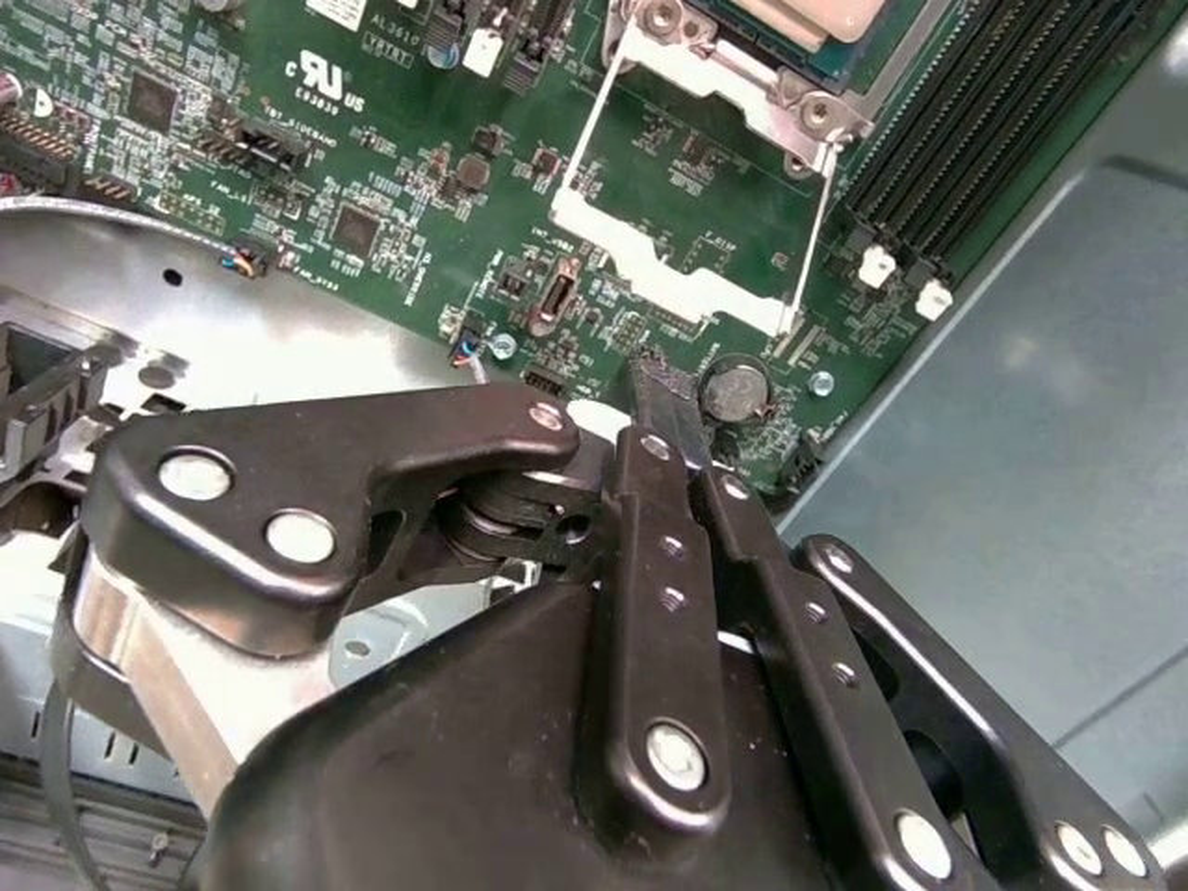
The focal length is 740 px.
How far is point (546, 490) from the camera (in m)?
0.110
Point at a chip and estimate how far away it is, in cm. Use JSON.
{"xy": [151, 97], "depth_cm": 18.8}
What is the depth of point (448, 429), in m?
0.100
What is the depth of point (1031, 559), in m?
0.160
